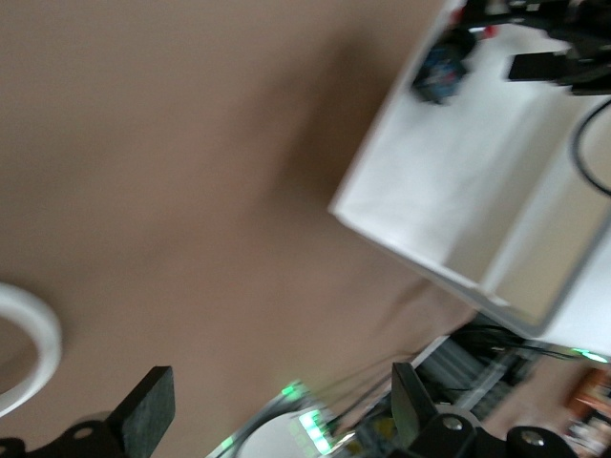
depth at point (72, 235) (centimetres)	37.3
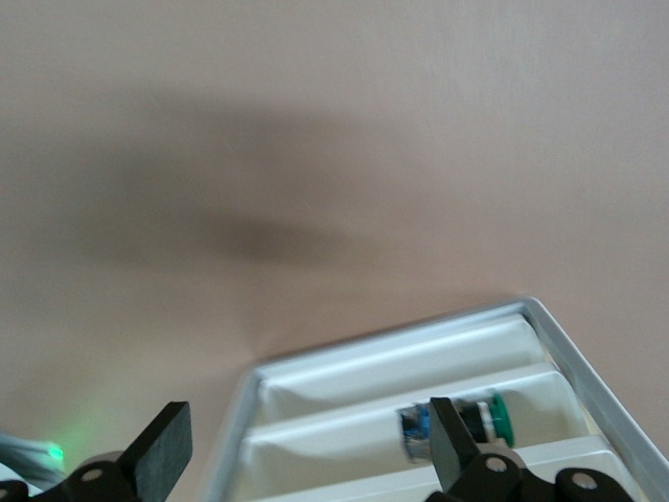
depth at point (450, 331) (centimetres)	36.3
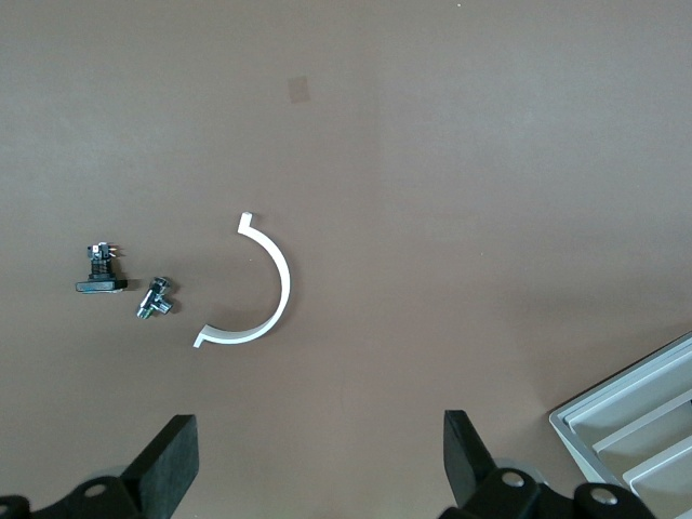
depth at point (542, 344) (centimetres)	57.9
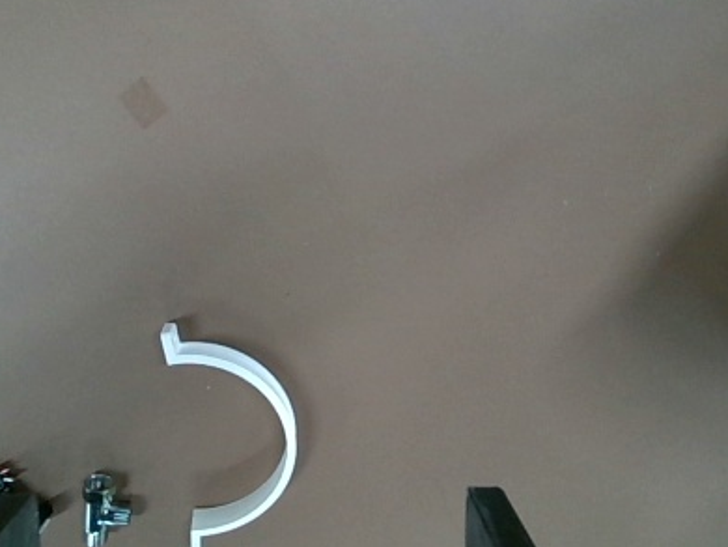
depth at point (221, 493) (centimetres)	59.8
